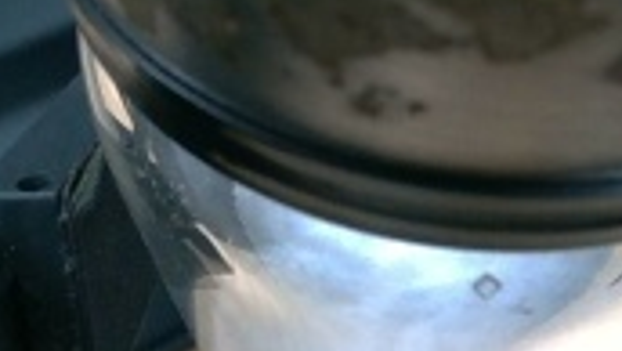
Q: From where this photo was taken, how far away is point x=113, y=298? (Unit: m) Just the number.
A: 0.088
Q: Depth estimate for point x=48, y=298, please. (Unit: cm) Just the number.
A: 8.1
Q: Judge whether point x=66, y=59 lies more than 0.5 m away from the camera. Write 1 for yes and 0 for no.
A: 0
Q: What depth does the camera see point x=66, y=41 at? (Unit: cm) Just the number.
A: 30.7
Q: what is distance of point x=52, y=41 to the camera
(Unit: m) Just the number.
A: 0.307
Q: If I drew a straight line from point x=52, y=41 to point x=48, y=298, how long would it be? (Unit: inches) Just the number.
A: 9.7
